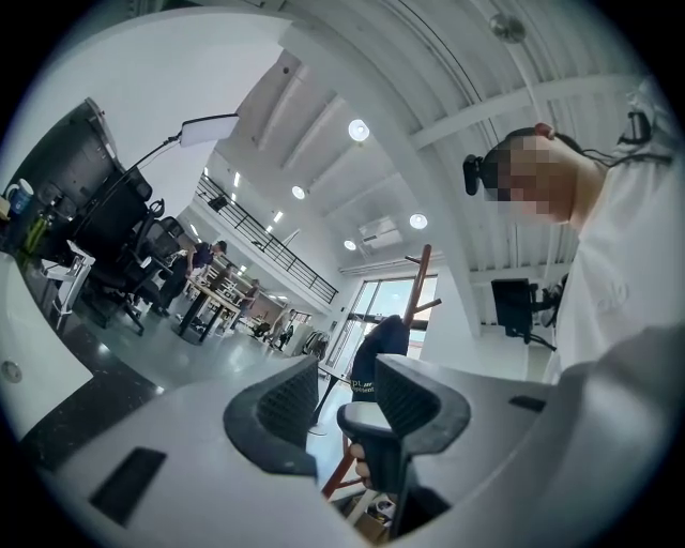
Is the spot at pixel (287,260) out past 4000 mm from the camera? Yep.
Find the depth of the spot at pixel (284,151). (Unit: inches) Looks like 210.8 in.
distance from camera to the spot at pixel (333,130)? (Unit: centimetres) It's about 422.4 cm away.
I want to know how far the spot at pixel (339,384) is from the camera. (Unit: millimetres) Estimated at 4681 mm.
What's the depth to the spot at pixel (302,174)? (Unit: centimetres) 606.0 cm from the camera.
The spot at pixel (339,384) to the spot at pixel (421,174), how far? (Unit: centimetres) Somewhere around 570.3 cm.
